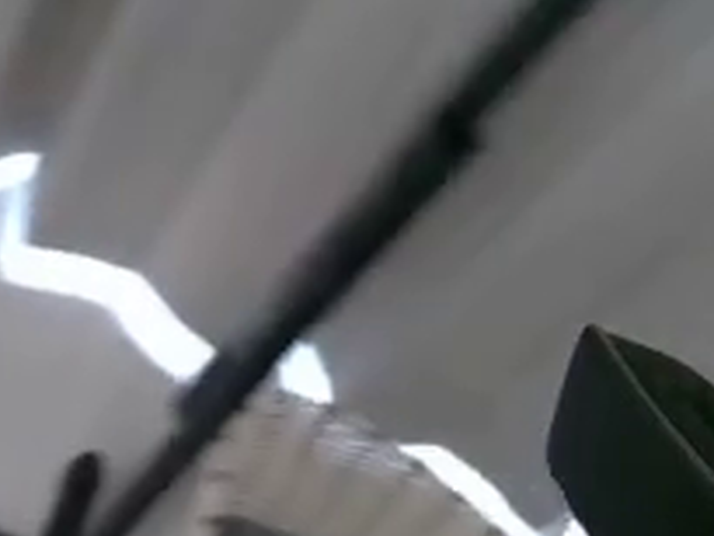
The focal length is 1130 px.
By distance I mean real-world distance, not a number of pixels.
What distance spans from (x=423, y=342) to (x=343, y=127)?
27.9 centimetres

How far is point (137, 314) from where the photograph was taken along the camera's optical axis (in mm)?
1257

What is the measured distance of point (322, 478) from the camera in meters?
0.825

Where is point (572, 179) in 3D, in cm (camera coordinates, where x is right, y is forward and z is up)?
(17.9, 108.1, 7.4)

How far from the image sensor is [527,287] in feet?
3.816

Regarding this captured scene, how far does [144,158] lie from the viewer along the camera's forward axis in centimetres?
110.4

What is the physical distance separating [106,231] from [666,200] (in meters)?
0.523

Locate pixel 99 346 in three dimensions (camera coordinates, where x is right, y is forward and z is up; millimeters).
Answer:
(-284, 1234, -85)

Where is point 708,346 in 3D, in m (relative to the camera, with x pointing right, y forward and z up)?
(0.328, 1.207, -0.080)

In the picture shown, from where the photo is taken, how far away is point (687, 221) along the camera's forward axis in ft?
3.594

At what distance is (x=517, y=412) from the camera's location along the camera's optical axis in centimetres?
128.3

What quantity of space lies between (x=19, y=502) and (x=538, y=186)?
57.7 centimetres

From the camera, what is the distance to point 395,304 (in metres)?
1.212

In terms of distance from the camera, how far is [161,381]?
1.252 metres

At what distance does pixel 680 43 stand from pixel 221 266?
448mm

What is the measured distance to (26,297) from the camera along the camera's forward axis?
1.216 m

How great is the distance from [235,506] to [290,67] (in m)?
0.392
